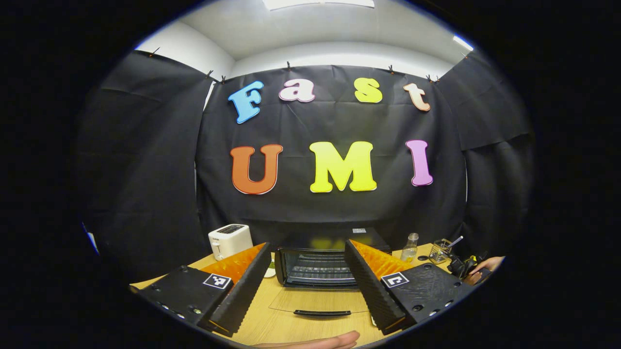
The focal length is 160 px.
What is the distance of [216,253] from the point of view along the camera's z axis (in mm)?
476

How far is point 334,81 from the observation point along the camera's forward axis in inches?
31.64

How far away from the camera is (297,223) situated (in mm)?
719

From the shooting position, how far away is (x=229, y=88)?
0.838m

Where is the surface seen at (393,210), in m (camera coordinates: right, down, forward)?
(0.421, 0.187, 0.673)

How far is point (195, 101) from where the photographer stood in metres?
0.654

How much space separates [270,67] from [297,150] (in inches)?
34.90

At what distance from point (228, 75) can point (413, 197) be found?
171.6 centimetres

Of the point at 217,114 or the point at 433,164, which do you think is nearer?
the point at 433,164

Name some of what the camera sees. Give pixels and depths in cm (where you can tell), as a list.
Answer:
- clear bottle [410,247]
- black electric oven [318,265]: 47.2 cm
- white toaster [230,239]: 50.0 cm
- glass holder [438,250]

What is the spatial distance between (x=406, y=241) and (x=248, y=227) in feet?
2.721

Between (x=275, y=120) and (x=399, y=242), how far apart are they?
103.3 cm

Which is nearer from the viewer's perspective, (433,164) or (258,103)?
(433,164)

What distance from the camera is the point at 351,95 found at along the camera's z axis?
31.09 inches

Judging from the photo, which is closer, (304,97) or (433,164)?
(433,164)

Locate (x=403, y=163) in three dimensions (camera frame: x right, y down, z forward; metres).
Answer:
(0.487, -0.081, 0.688)

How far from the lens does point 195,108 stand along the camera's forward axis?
669 millimetres

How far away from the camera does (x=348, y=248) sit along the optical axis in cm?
13.0
